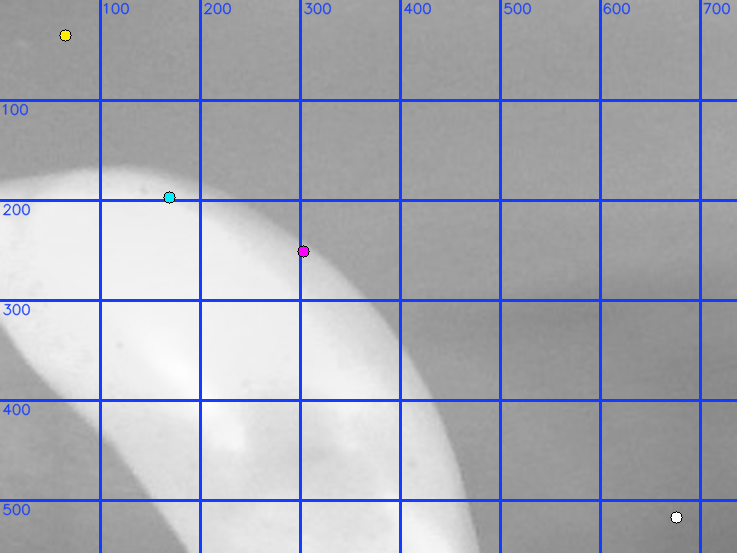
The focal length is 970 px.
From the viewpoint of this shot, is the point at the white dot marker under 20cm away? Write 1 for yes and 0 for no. 0
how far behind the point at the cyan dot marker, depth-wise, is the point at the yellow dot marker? The point at the yellow dot marker sits 27.5cm further back.
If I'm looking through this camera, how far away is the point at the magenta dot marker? Somewhere near 12.9cm.
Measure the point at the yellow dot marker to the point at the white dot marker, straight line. Best guess: 30.1cm.
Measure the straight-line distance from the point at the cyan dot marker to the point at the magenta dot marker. It's about 1.8cm.
